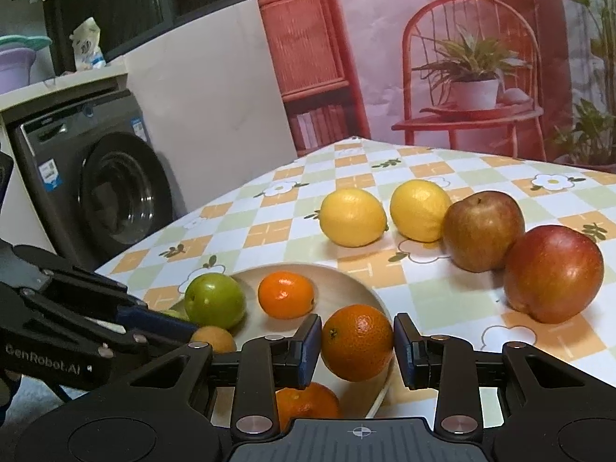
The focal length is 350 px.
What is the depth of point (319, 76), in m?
0.841
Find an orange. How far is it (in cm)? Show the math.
Pixel: (356, 337)
Opposite edges: (354, 382), (360, 304)
Size in the image = sqrt((360 - 354)**2 + (382 - 304)**2) = 78 px
Actual size ~ 3.4 cm
Depth = focal length * actual size / size in the image = 350 * 3.4 / 78 = 15.3 cm
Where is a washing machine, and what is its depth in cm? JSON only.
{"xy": [94, 174], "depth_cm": 83.5}
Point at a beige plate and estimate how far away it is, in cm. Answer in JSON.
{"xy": [336, 290], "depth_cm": 25.4}
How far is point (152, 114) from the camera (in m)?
1.149
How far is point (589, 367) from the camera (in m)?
0.161
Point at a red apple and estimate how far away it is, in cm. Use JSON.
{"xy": [554, 275], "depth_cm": 17.6}
